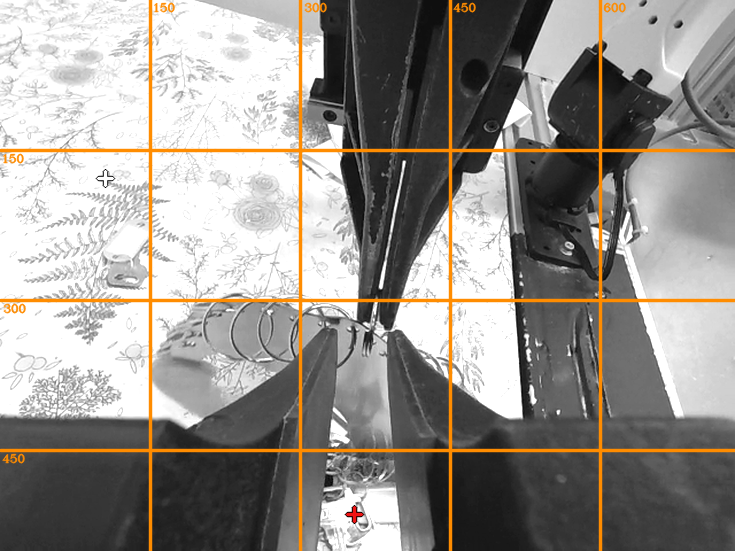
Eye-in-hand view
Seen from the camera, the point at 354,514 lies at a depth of 0.251 m.
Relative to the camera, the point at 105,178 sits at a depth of 0.372 m.
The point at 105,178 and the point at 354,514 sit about 0.329 m from each other.
